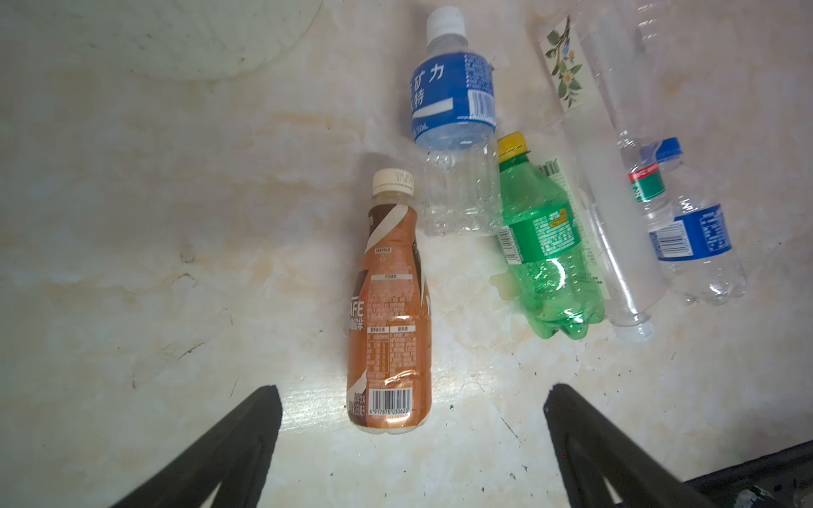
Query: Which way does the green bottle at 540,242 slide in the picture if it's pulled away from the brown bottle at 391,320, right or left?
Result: right
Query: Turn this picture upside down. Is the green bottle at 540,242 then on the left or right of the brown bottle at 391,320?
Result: left
